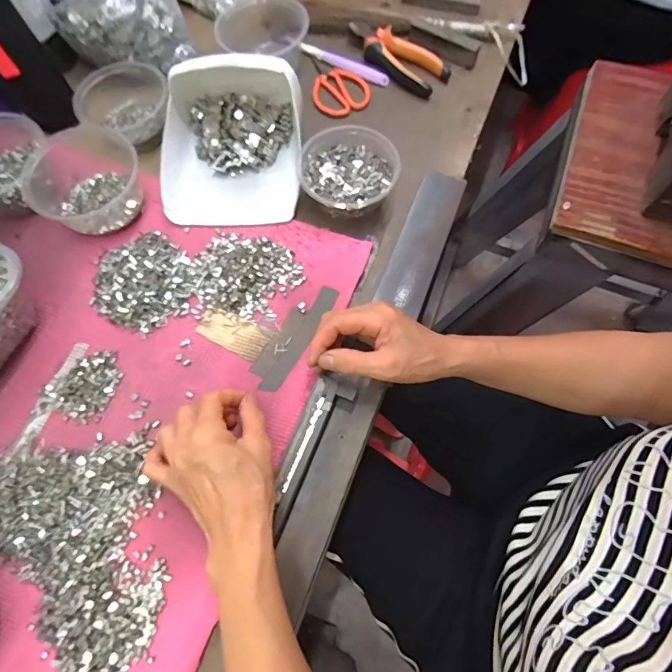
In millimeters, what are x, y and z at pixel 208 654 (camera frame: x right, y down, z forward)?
(-100, 250, 338)

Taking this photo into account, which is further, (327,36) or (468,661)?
(327,36)

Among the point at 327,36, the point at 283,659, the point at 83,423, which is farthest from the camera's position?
the point at 327,36

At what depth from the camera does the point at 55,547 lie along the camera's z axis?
353mm

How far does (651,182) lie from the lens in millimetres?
545

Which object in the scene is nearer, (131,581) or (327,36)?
(131,581)

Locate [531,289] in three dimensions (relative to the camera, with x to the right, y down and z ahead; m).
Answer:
(0.287, -0.068, 0.634)

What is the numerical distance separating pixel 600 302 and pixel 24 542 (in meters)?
1.25

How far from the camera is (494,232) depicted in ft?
3.24

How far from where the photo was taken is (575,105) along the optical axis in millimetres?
657

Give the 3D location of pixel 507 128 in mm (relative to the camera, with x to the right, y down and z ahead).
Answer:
(517, -627, 1299)

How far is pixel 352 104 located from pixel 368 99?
2.2 centimetres

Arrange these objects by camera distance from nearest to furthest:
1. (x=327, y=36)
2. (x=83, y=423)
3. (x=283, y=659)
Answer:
1. (x=283, y=659)
2. (x=83, y=423)
3. (x=327, y=36)

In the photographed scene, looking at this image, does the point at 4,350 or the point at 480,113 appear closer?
the point at 4,350

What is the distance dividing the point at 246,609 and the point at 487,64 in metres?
0.66

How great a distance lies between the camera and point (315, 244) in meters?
0.47

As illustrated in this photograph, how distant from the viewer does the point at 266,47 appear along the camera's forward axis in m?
0.58

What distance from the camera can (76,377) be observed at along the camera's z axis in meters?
0.41

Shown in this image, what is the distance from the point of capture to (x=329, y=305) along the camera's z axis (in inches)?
17.29

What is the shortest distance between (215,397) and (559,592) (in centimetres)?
28.5

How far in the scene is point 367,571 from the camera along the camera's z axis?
49.6cm

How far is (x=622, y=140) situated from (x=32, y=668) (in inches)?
32.72

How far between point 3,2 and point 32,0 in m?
0.09
